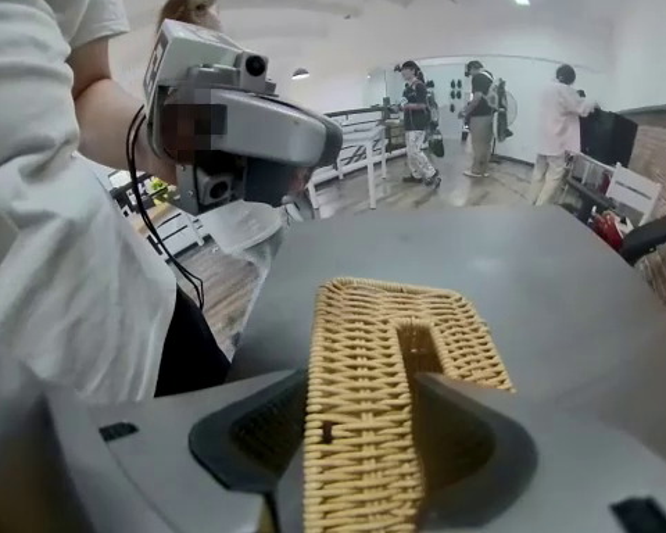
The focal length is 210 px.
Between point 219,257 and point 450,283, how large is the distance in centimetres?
231.5

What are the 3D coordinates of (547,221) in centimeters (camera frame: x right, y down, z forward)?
(54.7, -12.2, 36.8)

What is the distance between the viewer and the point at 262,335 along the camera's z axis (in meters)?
0.300

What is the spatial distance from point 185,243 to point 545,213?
10.498ft

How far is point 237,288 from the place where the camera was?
168.8 cm

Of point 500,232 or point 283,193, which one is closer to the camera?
point 283,193

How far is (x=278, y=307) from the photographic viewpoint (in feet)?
1.106

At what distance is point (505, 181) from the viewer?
2555 mm

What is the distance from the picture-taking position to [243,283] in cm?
171.4

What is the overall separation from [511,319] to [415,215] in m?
0.330

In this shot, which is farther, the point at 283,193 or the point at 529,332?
the point at 529,332

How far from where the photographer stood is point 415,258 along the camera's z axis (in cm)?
36.3

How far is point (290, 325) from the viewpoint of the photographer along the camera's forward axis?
305 mm

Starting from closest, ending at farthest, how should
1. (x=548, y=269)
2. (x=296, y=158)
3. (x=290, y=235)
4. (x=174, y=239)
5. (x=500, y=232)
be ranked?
(x=296, y=158)
(x=548, y=269)
(x=500, y=232)
(x=290, y=235)
(x=174, y=239)

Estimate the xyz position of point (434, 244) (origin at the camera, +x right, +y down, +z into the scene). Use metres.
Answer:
(0.202, -0.044, 0.382)

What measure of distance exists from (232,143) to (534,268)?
1.519ft

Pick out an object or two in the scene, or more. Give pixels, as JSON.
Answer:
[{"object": "slotted wicker lid", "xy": [389, 318]}]

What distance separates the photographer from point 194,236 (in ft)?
8.140
